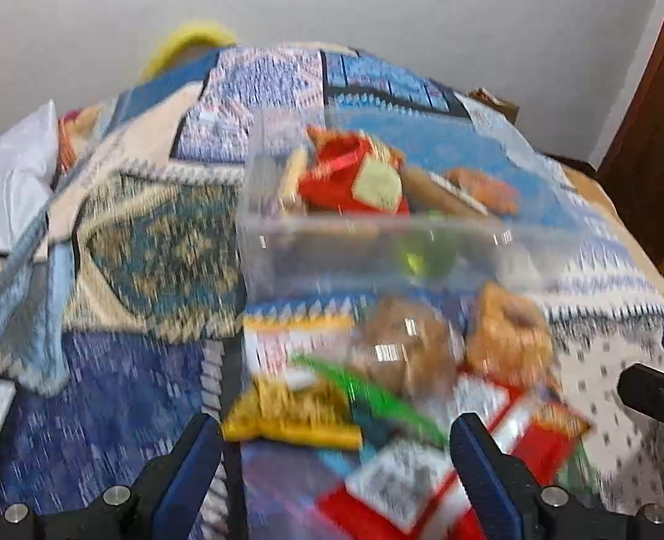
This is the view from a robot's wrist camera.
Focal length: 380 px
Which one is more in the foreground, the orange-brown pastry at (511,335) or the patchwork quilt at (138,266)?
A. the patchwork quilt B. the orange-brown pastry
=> B
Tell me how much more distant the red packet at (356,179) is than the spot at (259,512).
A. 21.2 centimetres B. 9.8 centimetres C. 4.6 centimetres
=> B
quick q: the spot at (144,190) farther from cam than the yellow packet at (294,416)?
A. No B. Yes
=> B
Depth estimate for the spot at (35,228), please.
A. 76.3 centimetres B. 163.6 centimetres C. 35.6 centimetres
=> C
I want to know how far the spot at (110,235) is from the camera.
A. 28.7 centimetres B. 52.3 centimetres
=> A
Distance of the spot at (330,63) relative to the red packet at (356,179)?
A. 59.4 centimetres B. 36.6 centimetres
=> B
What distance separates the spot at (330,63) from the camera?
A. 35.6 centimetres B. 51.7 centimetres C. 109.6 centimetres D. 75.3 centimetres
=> B
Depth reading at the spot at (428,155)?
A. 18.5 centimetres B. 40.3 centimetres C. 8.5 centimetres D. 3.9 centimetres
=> B
